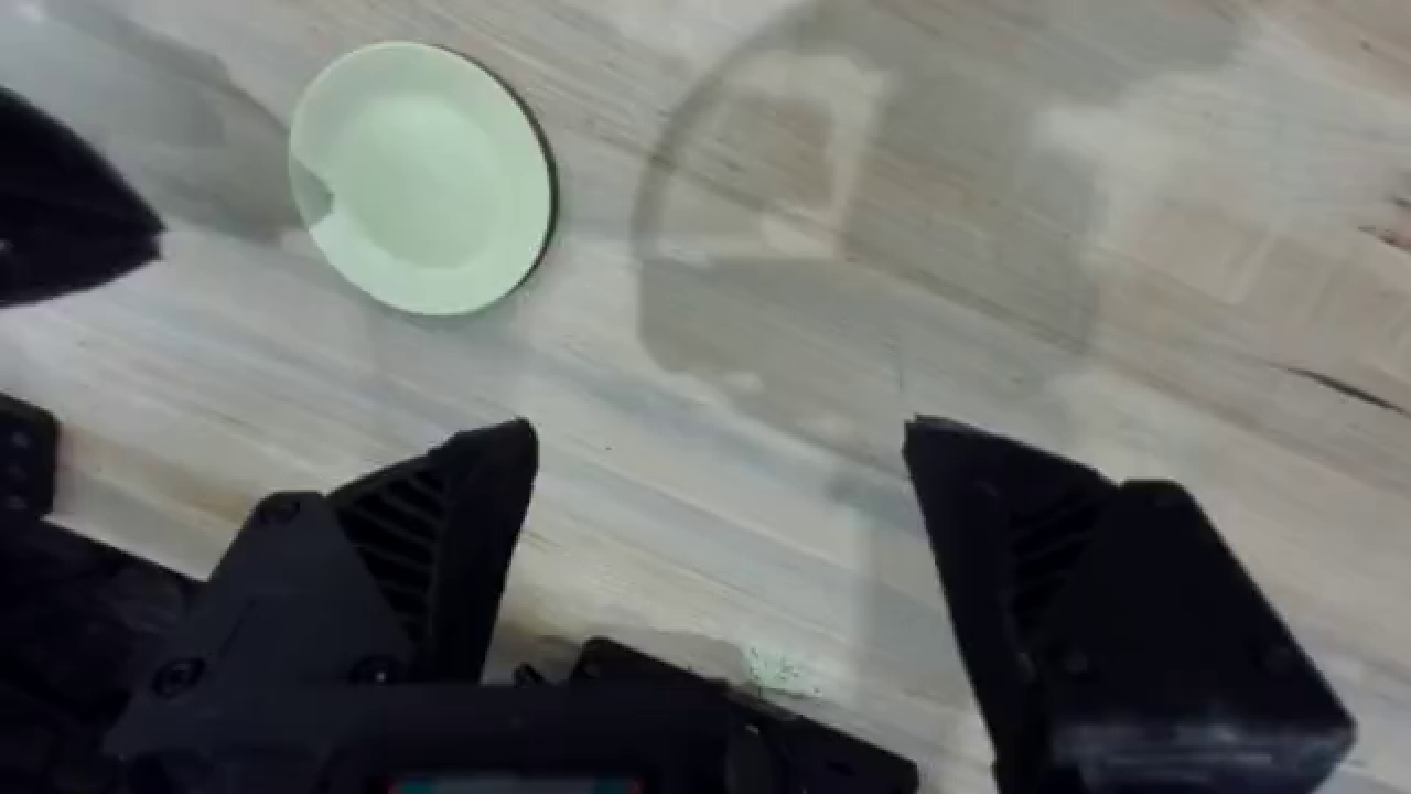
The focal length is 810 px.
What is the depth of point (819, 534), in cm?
40.1
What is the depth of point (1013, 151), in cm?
32.5
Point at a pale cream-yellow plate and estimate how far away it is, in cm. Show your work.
Position in the image: (419, 155)
Edge pixels: (320, 76), (522, 279)
Size in the image = √((522 - 320)² + (279 - 76)²) = 286 px
Physical size ≈ 11.7 cm
Distance = focal length · physical size / size in the image = 810 · 11.7 / 286 = 33.1 cm
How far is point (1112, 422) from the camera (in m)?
0.364
